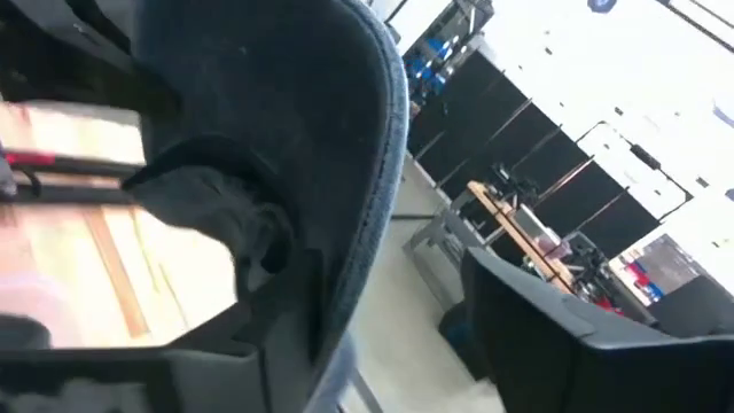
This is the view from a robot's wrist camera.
The range from the camera to the spot at [613, 90] is 11.3 feet.
The range from the camera to the spot at [281, 366] is 0.2 feet.
The range from the camera to the spot at [399, 313] is 8.7 feet.
The range from the camera to the spot at [455, 73] is 14.1 feet.
The range from the camera to the spot at [582, 232] is 11.8 feet.
The range from the camera to the spot at [491, 244] is 11.2 feet.
The actual distance between the spot at [526, 313] and the spot at [613, 90] is close to 13.9 feet.
